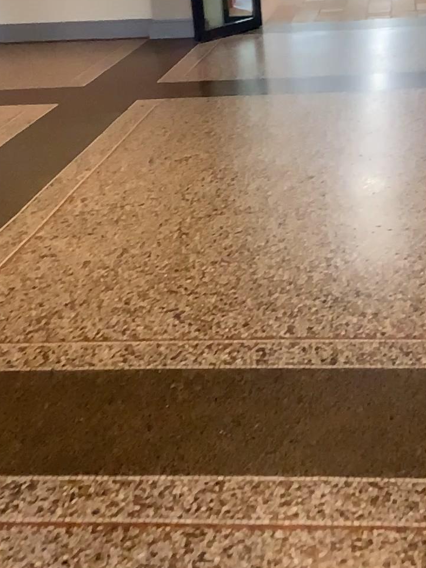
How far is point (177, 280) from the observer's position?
140 inches

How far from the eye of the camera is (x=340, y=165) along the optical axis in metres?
4.61

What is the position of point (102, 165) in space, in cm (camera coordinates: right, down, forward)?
(-58, -62, 495)

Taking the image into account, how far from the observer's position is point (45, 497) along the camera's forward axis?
2.41 metres

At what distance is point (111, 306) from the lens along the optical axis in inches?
134

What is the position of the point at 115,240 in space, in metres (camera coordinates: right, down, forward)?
(-0.41, -0.18, 4.00)

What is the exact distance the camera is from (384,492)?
2.29 m

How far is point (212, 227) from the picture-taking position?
159 inches

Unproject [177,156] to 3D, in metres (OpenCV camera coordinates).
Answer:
(-0.19, -0.67, 4.97)

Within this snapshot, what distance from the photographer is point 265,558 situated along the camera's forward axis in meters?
2.13

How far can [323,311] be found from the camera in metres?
3.21

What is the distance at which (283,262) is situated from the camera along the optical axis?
3.62 m
